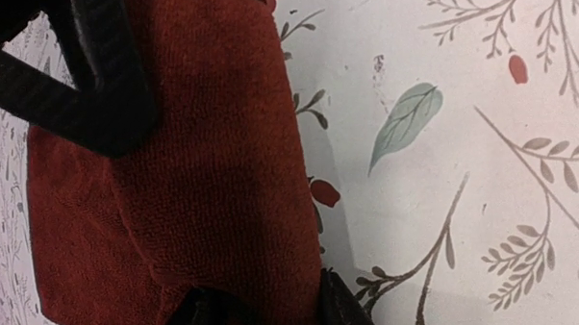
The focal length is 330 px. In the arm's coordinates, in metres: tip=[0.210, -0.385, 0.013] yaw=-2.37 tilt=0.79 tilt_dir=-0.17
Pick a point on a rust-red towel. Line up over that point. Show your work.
Rust-red towel: pixel (206, 208)
Spot straight below the gripper: (269, 286)
Offset right in the image ≈ -0.003 m
Offset up in the image ≈ 0.028 m
Image right, in the arm's axes = (cos(yaw), sin(yaw)) = (cos(-2.37), sin(-2.37)) = (-0.717, -0.697)
Image up, in the arm's axes = (-sin(yaw), cos(yaw)) = (0.697, -0.717)
Move = offset right × image right + offset up × image up = -0.003 × (-0.717, -0.697) + 0.028 × (0.697, -0.717) = (0.022, -0.018) m
Target = tip + move = (0.210, -0.385) + (0.022, -0.018) = (0.232, -0.403) m
Distance to move = √(0.022² + (-0.018)²) = 0.028 m
Lined up before the move (within 0.02 m)? 0.028 ≥ 0.02, so no
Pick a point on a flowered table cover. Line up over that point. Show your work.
Flowered table cover: pixel (423, 10)
Spot straight below the gripper: (269, 286)
Offset right in the image ≈ 0.050 m
Offset up in the image ≈ 0.085 m
Image right, in the arm's axes = (cos(yaw), sin(yaw)) = (cos(-2.37), sin(-2.37)) = (-0.717, -0.697)
Image up, in the arm's axes = (-sin(yaw), cos(yaw)) = (0.697, -0.717)
Move = offset right × image right + offset up × image up = 0.050 × (-0.717, -0.697) + 0.085 × (0.697, -0.717) = (0.023, -0.096) m
Target = tip + move = (0.210, -0.385) + (0.023, -0.096) = (0.233, -0.481) m
Distance to move = √(0.023² + (-0.096)²) = 0.099 m
Lined up before the move (within 0.02 m)? 0.099 ≥ 0.02, so no
